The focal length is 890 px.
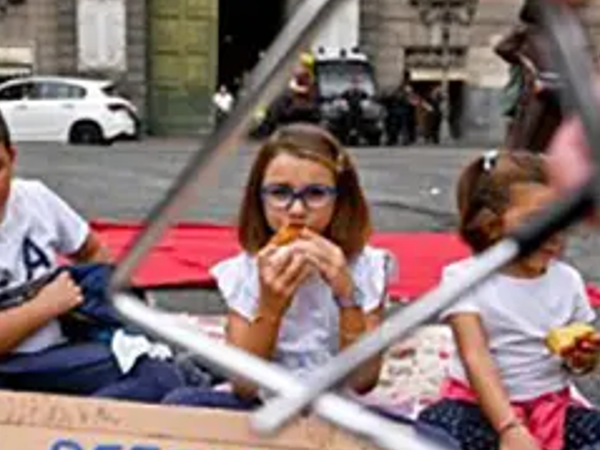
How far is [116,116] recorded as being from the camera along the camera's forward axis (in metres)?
11.3

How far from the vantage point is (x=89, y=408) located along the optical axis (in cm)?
104

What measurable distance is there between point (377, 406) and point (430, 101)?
40.8 ft

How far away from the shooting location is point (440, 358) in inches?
84.6

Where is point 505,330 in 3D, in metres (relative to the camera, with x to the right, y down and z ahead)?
(0.35, 0.18, 1.56)

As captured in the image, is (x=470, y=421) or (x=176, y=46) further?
(x=176, y=46)

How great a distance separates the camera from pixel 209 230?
3.60 meters

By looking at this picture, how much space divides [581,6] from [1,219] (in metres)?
1.54

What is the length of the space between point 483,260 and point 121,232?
10.4 ft

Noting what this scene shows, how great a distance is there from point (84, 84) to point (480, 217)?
33.9ft

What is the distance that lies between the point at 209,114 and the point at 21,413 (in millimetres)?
13380

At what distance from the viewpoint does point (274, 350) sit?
154 centimetres

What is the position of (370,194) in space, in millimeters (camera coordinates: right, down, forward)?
(412, -180, 5410)

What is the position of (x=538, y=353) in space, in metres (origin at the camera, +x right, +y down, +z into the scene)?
(0.40, 0.22, 1.55)

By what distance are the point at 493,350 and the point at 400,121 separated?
37.1ft

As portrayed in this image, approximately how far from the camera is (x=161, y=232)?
508mm

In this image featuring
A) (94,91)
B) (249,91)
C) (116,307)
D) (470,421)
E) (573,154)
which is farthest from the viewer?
(94,91)

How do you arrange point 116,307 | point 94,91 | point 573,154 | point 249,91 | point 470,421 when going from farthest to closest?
point 94,91 > point 470,421 > point 116,307 > point 249,91 > point 573,154

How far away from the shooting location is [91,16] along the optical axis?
13449 millimetres

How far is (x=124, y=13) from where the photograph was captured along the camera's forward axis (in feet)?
44.2

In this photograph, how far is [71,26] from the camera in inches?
532

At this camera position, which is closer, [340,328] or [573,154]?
[573,154]

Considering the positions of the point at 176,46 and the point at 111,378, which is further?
the point at 176,46
